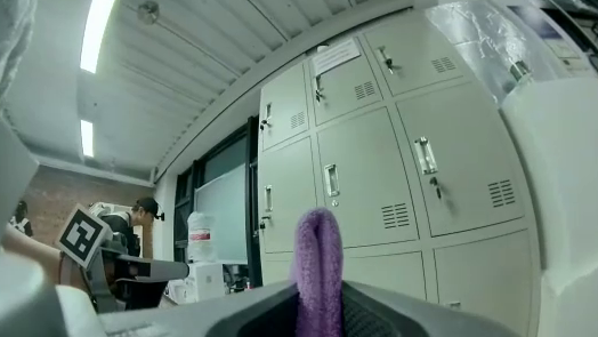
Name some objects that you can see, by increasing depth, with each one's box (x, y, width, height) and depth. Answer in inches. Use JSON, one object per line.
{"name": "metal locker cabinet", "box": [397, 83, 127, 153], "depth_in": 15.1}
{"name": "metal locker cabinet", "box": [344, 251, 82, 49], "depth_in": 16.3}
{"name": "metal locker cabinet", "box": [364, 14, 100, 82], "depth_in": 19.5}
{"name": "metal locker cabinet", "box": [317, 109, 101, 139], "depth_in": 20.1}
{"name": "metal locker cabinet", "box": [308, 51, 73, 75], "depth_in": 23.6}
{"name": "metal locker cabinet", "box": [258, 138, 59, 114], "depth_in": 26.3}
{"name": "metal locker cabinet", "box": [260, 64, 48, 87], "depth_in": 29.8}
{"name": "clear plastic water bottle", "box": [187, 211, 30, 52], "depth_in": 54.8}

